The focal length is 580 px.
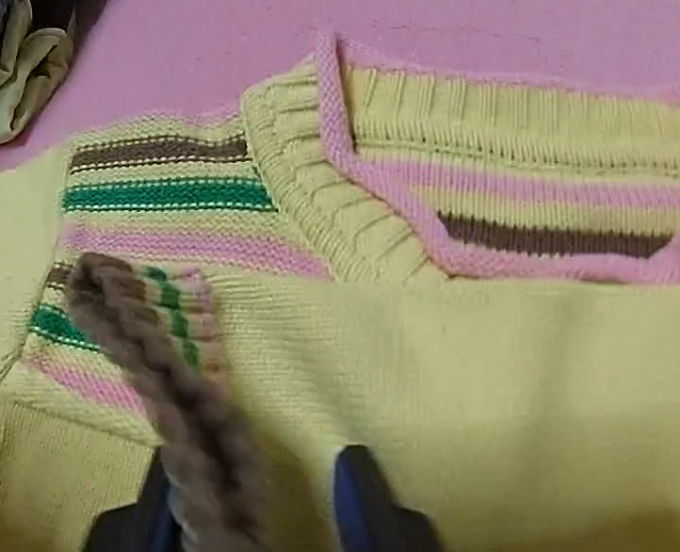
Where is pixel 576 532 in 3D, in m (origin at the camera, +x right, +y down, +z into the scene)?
(0.053, 0.054, 0.109)

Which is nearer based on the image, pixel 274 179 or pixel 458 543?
pixel 458 543

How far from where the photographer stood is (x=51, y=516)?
0.128 meters

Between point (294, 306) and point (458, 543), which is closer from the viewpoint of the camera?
point (458, 543)

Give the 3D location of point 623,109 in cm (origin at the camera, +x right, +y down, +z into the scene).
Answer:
(8.5, -4.9, 15.1)

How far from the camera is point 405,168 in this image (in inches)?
6.14

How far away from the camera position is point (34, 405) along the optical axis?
0.143m

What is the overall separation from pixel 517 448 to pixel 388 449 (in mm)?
29

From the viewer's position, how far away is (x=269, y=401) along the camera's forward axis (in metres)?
0.134

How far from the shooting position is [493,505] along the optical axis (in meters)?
0.115

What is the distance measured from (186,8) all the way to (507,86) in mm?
135

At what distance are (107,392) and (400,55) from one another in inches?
5.38

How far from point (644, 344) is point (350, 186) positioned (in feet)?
0.285

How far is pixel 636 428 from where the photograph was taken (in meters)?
0.117

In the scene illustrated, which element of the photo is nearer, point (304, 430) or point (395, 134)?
point (304, 430)

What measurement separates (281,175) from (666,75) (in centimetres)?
13.0

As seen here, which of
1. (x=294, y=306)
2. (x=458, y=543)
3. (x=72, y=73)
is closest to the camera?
(x=458, y=543)

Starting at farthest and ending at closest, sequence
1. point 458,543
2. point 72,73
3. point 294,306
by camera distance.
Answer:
point 72,73
point 294,306
point 458,543

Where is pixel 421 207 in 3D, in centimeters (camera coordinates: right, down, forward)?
(2.2, -1.8, 15.0)

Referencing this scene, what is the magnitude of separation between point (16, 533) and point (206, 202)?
10.9 cm

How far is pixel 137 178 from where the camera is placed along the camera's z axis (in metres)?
0.170

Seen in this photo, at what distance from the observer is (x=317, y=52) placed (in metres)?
0.177

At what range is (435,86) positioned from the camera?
0.166 metres
